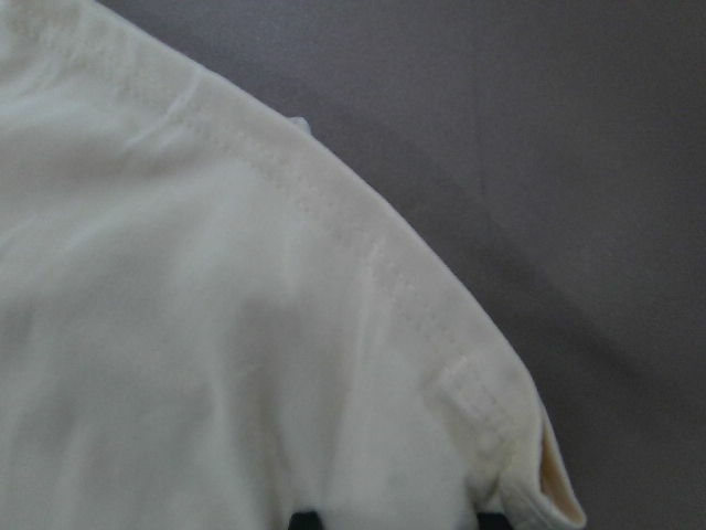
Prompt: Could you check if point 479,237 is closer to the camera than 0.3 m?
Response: yes

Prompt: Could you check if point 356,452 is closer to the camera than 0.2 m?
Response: yes

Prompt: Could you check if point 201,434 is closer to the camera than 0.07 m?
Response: no

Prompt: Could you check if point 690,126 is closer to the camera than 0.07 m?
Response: no

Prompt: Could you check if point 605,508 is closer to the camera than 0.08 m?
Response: no

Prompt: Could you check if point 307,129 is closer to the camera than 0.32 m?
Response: yes

